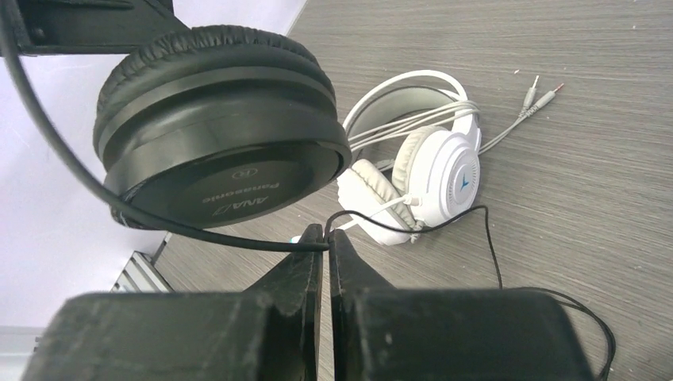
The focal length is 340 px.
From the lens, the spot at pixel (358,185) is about 34.4 centimetres away.
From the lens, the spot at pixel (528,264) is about 32.7 centimetres away.
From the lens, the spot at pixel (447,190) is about 31.4 centimetres away.
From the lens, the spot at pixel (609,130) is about 33.3 centimetres away.
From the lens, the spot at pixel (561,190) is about 33.6 centimetres away.
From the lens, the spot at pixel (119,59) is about 58.2 centimetres away.
